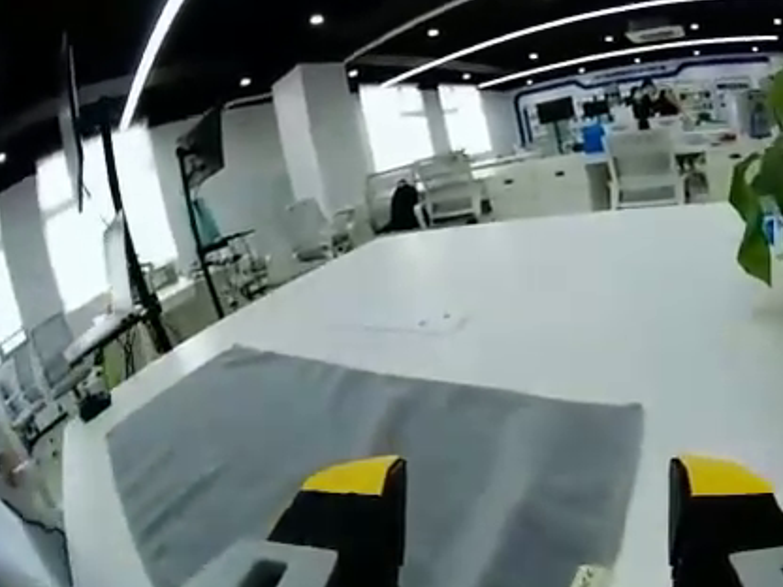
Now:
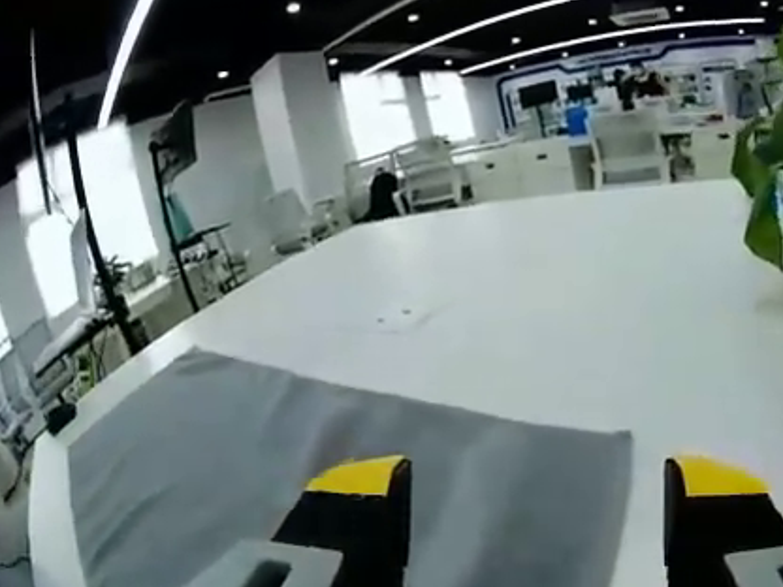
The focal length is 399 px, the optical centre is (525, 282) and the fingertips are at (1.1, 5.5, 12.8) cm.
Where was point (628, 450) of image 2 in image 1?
[640, 418]
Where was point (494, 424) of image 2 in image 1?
[529, 402]
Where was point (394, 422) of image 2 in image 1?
[445, 403]
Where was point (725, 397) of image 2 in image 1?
[716, 385]
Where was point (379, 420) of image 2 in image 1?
[432, 402]
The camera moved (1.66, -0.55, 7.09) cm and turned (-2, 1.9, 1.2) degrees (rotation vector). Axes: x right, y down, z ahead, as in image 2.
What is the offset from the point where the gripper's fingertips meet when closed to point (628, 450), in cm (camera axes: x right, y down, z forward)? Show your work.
In image 1: (640, 418)
Lens distortion: significant, but it mostly cancels in the depth
With the camera's turn undone = (640, 418) rotated by (2, -1.9, -1.2) degrees = (627, 399)
Disparity in y = 399 - 450 = -51 px
Pixels from centre = 399 - 282 = 117 px
Depth = (focal length · move down - pixels from centre · move ahead) / disparity = (399 · (-0.55) - 117 · 7.09) / (-51) = (-219.45 - 829.53) / (-51) = -1048.98 / (-51) = 20.6 cm
Right of the camera ≈ 5.9 cm
Down from the camera ≈ 9.5 cm
Offset = (right, down, depth) - fingertips = (5.9, 9.5, 20.6) - (1.1, 5.5, 12.8) = (4.8, 4.0, 7.8) cm
Is that point where the fingertips would close? no
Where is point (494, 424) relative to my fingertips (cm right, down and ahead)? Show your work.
In image 1: (529, 402)
Lens distortion: small
With the camera's turn undone = (529, 402) rotated by (2, -1.9, -1.2) degrees = (518, 387)
Disparity in y = 387 - 424 = -37 px
Pixels from centre = 387 - 282 = 105 px
Depth = (focal length · move down - pixels from centre · move ahead) / disparity = (399 · (-0.55) - 105 · 7.09) / (-37) = (-219.45 - 744.45) / (-37) = -963.9 / (-37) = 26.1 cm
Right of the camera ≈ -2.1 cm
Down from the camera ≈ 9.7 cm
Offset = (right, down, depth) - fingertips = (-2.1, 9.7, 26.1) - (1.1, 5.5, 12.8) = (-3.2, 4.2, 13.3) cm
Is that point where the fingertips would close? no
